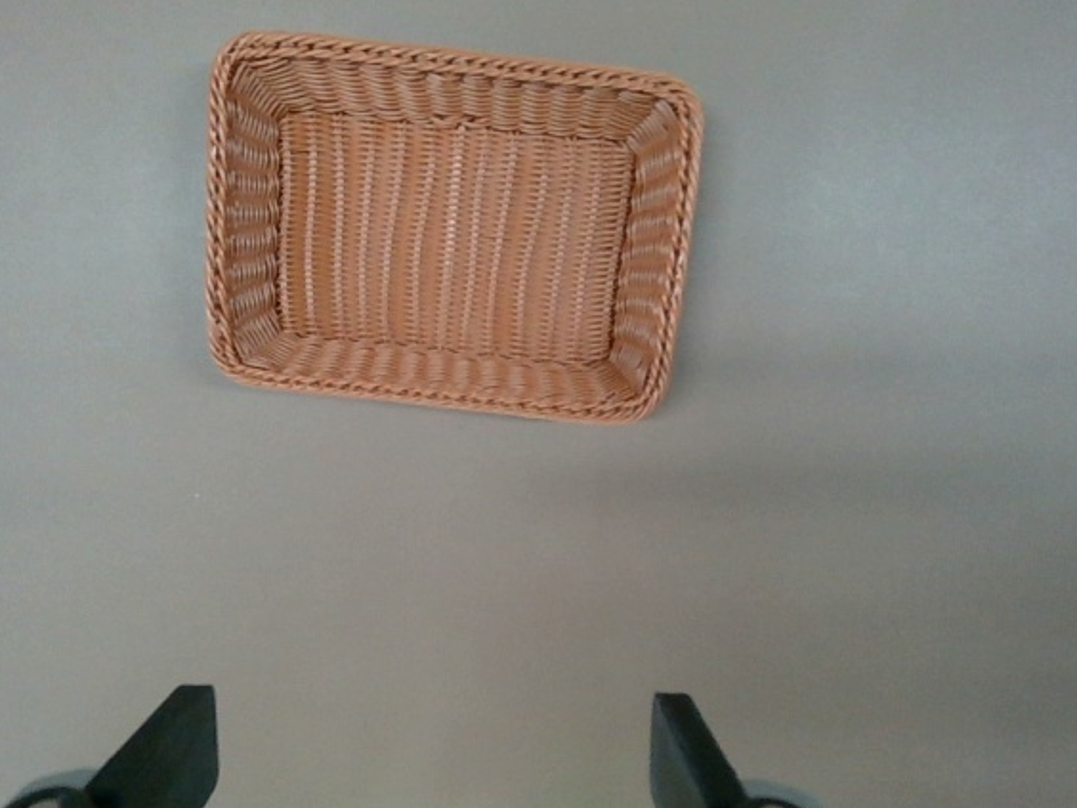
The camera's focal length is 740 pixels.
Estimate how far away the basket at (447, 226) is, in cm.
52.7
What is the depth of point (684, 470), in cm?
62.5
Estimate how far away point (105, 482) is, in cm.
63.6
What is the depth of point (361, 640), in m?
0.67
